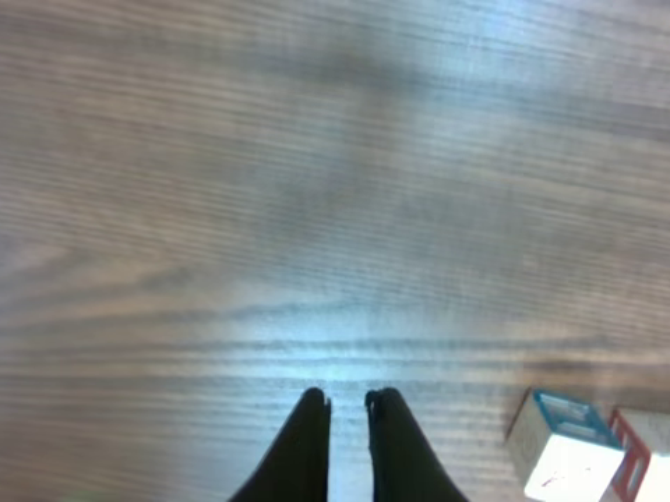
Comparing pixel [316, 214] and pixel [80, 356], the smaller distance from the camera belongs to pixel [316, 214].
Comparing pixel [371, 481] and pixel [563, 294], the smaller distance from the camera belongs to pixel [563, 294].
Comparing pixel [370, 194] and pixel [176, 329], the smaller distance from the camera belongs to pixel [370, 194].
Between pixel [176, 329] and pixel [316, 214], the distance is 84 millimetres.
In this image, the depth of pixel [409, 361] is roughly 198 millimetres.
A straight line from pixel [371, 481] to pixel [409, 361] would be 70 millimetres long.
